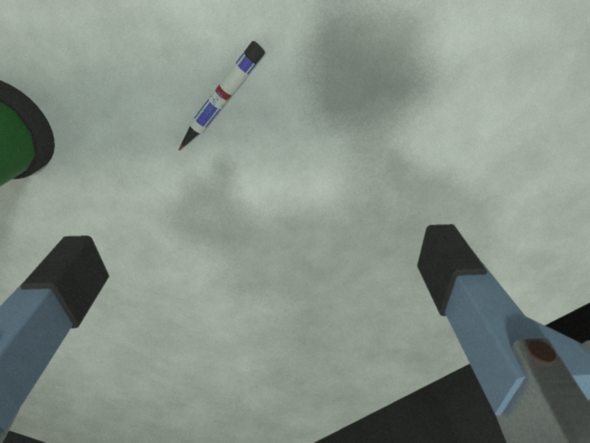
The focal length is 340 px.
1. the depth at the marker at (x=224, y=91) in inches? Say it as you would aloud.
Eleven inches.
2. Depth to the spot at pixel (x=492, y=430), please. I need it in inches. Say it as you would aloud.
Seventy-five inches.
3. Give the 3D distance separating the spot at pixel (x=134, y=344) and the marker at (x=224, y=91). I need it in inches. Say it as you would aloud.
Fifteen inches.
4. what depth is the spot at pixel (x=397, y=434) at
I need it in inches. Say it as you would aloud.
Fifty-three inches.
